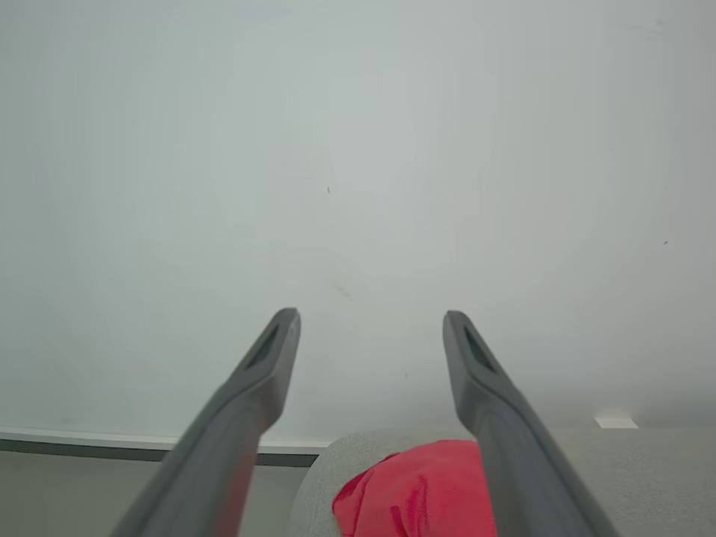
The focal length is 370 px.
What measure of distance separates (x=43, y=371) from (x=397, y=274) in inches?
28.89

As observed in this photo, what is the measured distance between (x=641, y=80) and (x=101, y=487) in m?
1.177

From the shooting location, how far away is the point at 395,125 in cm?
50.3

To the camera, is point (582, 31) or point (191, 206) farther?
point (191, 206)

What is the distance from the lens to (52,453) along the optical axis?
2.630ft

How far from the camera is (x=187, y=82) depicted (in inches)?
20.20

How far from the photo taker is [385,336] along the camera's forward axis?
619 mm

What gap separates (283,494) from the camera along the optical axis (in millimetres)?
716

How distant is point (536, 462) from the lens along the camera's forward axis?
0.059 metres

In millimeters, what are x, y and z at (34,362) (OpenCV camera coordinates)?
(-639, 184, 716)

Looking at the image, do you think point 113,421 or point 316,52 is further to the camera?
point 113,421

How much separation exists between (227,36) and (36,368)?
72.5 cm

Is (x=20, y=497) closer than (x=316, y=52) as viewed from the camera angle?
No

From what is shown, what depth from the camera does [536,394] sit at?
627 mm

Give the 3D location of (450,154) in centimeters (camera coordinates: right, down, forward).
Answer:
(12.6, -15.6, 50.7)

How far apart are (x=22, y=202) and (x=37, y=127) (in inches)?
5.12

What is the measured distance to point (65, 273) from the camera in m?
0.637
